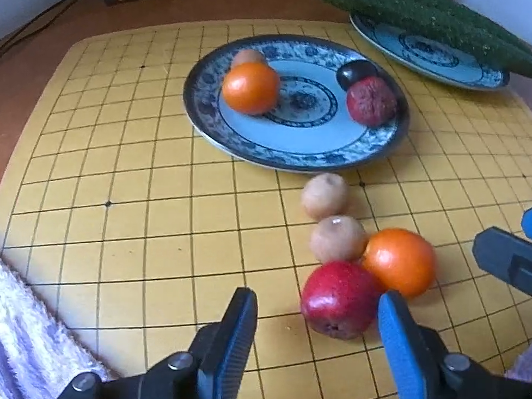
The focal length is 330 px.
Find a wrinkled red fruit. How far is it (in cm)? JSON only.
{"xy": [370, 99], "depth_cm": 19.0}
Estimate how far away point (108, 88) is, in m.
0.204
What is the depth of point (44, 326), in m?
0.103
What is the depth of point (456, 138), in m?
0.231
